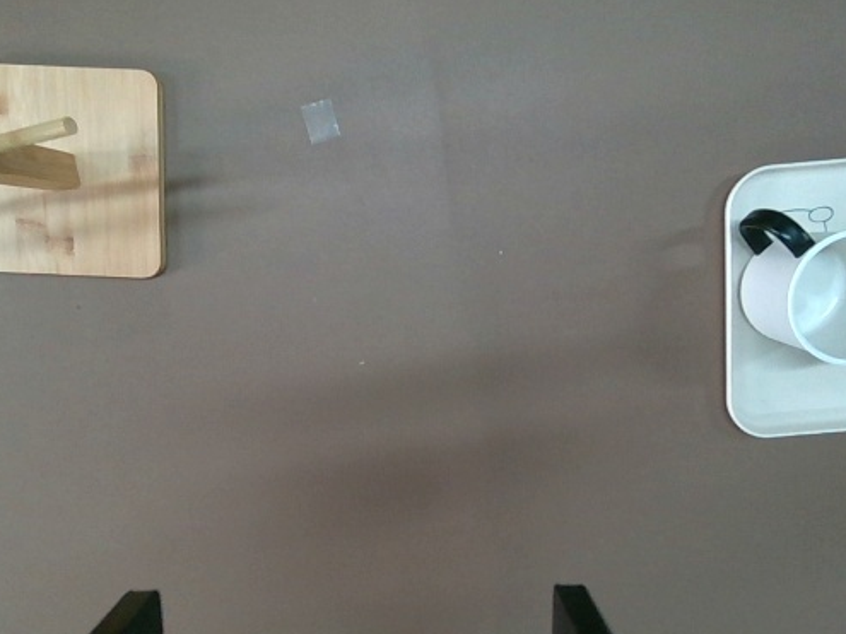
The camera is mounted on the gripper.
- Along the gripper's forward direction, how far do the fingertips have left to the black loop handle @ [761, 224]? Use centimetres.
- 31.8 centimetres
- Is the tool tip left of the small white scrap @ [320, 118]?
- no
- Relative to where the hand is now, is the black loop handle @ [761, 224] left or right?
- right
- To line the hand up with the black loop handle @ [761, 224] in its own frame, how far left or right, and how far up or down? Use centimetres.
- 26.5 centimetres right, then 12.6 centimetres up
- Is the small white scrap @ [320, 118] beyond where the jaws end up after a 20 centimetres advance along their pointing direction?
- yes
